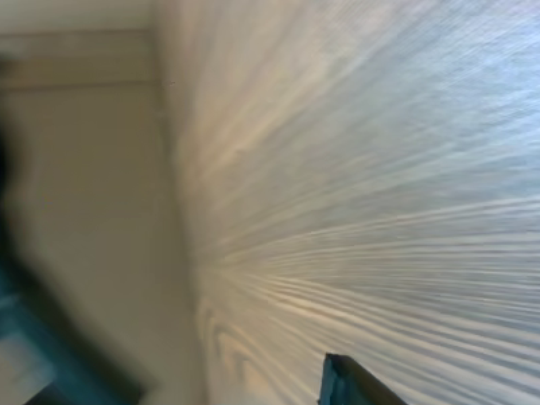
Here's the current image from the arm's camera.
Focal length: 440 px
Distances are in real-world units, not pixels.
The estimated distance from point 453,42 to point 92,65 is 0.816 m.
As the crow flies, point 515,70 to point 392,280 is 0.114 m.
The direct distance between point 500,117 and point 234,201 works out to 0.335 m.
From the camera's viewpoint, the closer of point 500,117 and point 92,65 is point 500,117.
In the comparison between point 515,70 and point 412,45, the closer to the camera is point 515,70.
